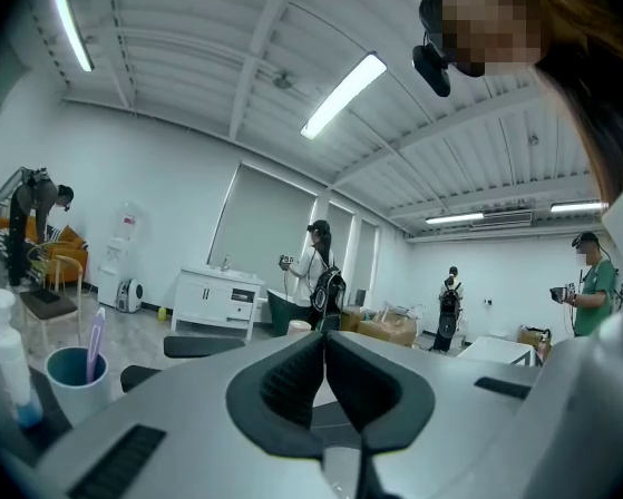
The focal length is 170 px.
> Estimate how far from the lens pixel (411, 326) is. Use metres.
It's roughly 2.54 meters from the lens.
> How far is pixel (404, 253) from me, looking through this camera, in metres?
Roughly 5.25 meters from the viewpoint.
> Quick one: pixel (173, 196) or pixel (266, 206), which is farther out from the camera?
pixel (266, 206)
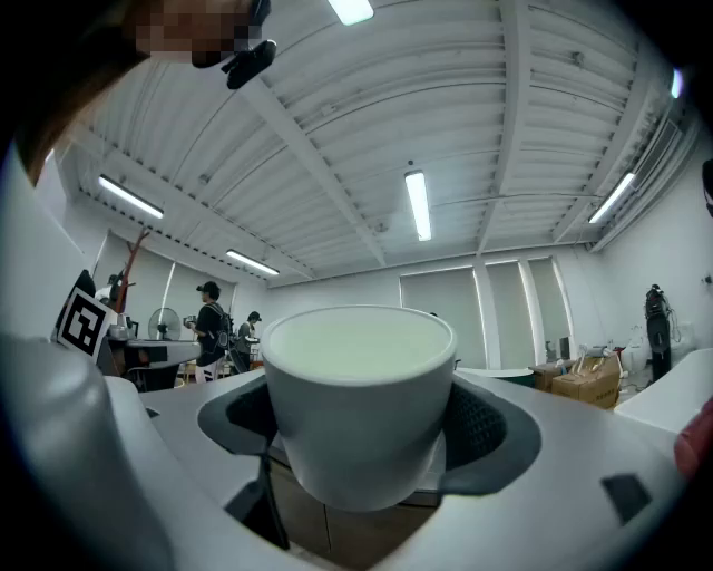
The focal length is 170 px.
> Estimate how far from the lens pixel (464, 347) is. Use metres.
It's roughly 3.16 meters from the lens.
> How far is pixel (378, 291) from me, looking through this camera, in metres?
Roughly 4.29 meters from the viewpoint.
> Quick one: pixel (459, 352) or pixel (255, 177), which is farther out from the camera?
pixel (459, 352)
